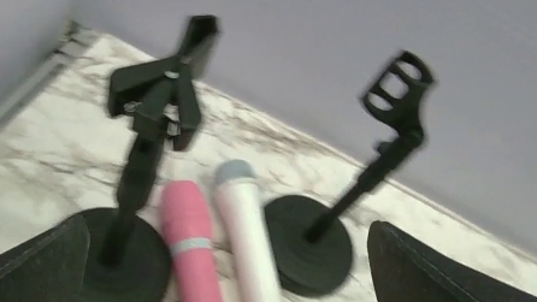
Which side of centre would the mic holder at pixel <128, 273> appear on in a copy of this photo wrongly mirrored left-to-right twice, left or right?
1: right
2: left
2
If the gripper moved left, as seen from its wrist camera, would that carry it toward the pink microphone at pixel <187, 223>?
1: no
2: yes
2
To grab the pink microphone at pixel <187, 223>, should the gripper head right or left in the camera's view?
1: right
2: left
2
